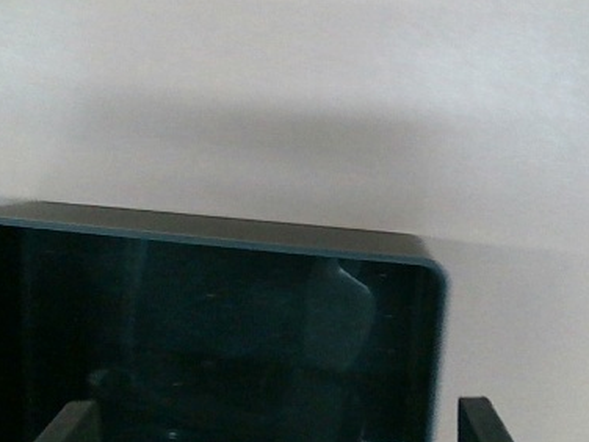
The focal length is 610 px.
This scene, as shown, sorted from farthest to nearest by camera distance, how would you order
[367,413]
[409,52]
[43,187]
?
[43,187]
[367,413]
[409,52]

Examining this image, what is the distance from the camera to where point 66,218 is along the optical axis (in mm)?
394

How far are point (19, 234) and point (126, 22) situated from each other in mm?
177

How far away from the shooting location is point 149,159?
0.45 metres

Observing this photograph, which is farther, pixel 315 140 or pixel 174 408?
pixel 174 408

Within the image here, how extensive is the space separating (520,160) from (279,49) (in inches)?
7.13

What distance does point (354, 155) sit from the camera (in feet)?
1.38

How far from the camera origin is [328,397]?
44.4 centimetres

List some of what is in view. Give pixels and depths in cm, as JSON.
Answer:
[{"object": "box", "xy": [177, 358], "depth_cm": 46.0}]

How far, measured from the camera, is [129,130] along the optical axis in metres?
0.45

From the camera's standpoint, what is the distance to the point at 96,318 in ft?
1.53

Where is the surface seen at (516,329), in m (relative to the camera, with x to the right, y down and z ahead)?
(0.154, 0.076, 0.419)

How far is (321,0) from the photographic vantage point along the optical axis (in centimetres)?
40.5

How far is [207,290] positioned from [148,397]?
0.10m

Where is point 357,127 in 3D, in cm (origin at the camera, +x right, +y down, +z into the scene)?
(4.4, -6.5, 41.5)

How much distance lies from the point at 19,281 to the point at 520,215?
0.37 m

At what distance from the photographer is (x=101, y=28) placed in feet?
1.44

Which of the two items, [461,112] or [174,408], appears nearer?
[461,112]
